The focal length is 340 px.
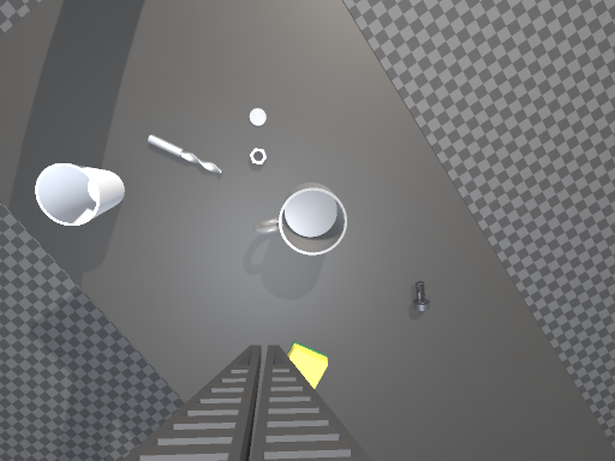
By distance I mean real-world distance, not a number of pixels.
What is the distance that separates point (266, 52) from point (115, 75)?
19.1 cm

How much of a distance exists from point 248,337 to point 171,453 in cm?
44.8

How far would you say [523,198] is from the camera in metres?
1.376

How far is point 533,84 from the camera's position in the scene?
4.215 ft

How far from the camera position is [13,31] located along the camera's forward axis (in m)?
0.415

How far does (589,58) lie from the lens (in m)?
1.269

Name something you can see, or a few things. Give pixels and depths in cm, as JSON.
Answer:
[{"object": "mug", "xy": [309, 220], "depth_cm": 46.8}, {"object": "nut", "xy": [255, 160], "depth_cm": 44.3}, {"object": "cup", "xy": [77, 192], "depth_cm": 43.5}, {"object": "coin", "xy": [257, 117], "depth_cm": 44.0}, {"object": "bolt", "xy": [421, 298], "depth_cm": 48.2}]

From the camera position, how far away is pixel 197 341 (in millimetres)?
507

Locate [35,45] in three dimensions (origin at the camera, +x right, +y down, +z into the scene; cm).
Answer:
(-33.5, -22.8, 41.8)

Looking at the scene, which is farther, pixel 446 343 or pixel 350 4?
pixel 350 4

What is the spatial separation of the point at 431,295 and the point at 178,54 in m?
0.472

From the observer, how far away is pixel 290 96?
0.437 metres

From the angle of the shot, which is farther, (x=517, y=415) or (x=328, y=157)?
(x=517, y=415)

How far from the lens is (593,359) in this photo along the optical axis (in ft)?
5.052

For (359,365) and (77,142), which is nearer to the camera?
(77,142)

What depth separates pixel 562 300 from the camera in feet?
4.840

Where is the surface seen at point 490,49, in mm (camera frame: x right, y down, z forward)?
(676, -667, 1256)

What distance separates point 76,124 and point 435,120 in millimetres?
1206
